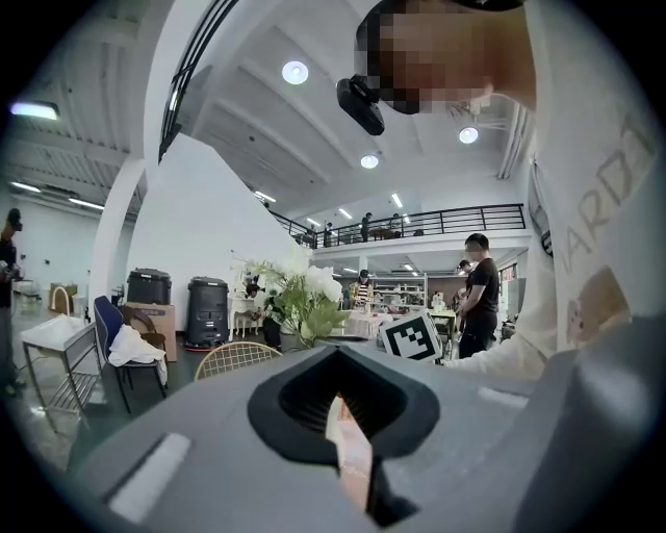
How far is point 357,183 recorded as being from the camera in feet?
20.029

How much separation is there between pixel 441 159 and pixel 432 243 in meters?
3.294

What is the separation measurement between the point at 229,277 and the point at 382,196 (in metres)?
6.601

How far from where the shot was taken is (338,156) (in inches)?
213.58

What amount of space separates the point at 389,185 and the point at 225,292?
6159 mm

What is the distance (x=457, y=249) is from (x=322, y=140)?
222.97 inches

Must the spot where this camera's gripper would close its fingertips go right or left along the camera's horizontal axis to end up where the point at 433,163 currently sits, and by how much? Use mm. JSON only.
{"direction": "right", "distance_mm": 3532}

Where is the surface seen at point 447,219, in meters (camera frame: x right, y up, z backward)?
(3.536, 1.503, -4.161)

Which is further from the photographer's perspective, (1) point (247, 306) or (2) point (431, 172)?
(2) point (431, 172)

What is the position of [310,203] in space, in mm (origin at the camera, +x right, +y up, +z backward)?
(-1194, 3200, -7493)

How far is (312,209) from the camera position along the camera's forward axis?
749.6 centimetres

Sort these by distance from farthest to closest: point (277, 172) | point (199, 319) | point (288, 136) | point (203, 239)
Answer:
1. point (277, 172)
2. point (288, 136)
3. point (203, 239)
4. point (199, 319)

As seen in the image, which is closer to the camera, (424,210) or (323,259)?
(424,210)

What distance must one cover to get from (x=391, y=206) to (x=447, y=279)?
4771 millimetres

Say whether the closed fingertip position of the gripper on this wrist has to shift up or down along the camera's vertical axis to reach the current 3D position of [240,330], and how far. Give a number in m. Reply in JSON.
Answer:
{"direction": "down", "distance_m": 1.234}

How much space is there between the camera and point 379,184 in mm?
5660

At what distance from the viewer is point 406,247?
4.458 meters

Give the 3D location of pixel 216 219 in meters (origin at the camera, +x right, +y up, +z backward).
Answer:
(-2.251, 0.924, -2.530)

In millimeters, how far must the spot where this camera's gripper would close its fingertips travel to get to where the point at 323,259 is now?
6345

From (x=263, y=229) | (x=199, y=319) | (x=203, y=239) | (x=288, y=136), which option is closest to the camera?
(x=199, y=319)

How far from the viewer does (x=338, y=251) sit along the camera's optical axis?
5.871 m

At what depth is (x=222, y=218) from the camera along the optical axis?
2.609 metres

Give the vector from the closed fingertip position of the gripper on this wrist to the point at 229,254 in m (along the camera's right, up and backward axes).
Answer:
(-2.063, 0.303, -2.627)

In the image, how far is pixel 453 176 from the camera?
4.197m

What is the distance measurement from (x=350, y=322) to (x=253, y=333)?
7.259ft

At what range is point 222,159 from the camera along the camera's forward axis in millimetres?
2494

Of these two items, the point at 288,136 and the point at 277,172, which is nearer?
the point at 288,136
